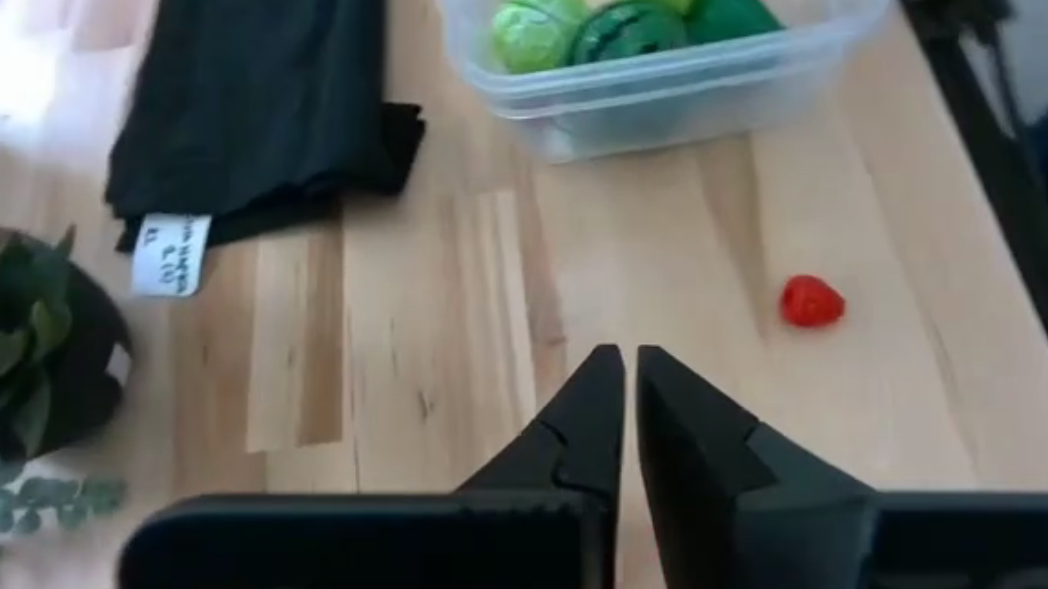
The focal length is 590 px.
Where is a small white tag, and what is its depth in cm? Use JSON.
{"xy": [172, 234], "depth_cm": 29.9}
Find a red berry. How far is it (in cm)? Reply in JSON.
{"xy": [811, 301], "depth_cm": 26.0}
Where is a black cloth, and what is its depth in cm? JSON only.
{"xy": [261, 132], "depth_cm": 32.1}
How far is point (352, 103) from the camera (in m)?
0.301
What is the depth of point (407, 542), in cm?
3.5
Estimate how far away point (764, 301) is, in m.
0.277
